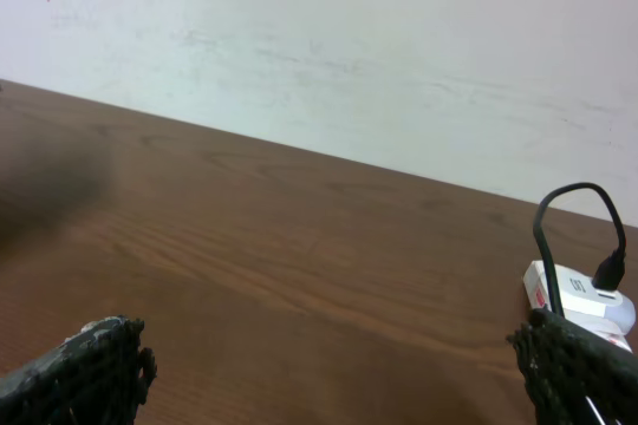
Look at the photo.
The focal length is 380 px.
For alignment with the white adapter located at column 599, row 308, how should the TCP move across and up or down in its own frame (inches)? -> 8.8 inches right / 5.1 inches down.
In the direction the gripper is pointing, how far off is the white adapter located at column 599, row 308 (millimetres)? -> 177 millimetres.
